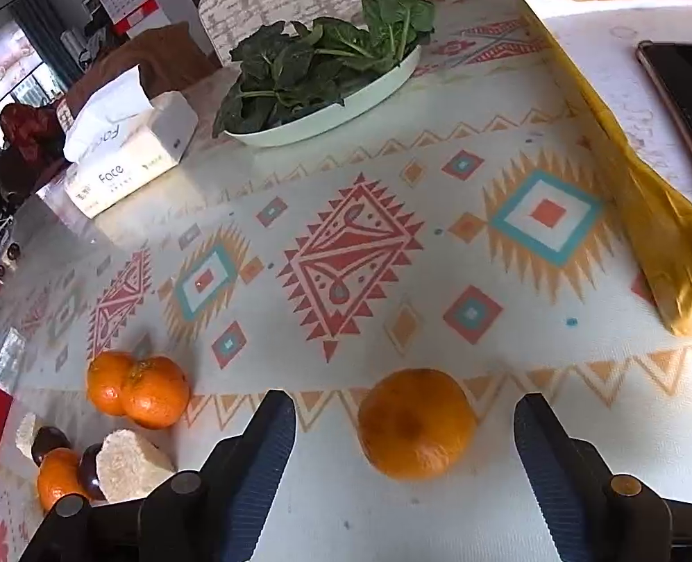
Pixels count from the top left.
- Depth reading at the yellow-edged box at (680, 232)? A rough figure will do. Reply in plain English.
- Somewhere near 89 millimeters.
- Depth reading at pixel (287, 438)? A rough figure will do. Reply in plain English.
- Somewhere near 105 millimeters.
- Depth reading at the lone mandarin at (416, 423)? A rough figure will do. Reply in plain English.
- Somewhere near 103 millimeters.
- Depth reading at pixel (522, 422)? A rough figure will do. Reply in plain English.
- Somewhere near 97 millimeters.
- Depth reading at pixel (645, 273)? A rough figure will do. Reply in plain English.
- Somewhere near 121 millimeters.
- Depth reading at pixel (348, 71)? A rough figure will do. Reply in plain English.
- Somewhere near 245 millimeters.
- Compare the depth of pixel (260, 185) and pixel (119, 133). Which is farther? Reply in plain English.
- Pixel (119, 133), it's more distant.
